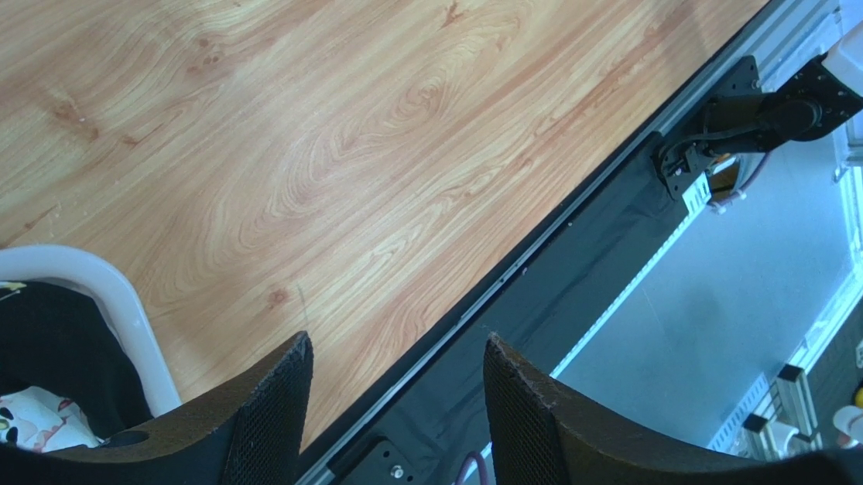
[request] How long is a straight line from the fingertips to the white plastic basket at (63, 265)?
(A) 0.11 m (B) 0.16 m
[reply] B
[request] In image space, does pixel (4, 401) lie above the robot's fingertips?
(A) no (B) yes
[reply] A
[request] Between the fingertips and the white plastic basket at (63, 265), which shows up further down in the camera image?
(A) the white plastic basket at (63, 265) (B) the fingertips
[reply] B
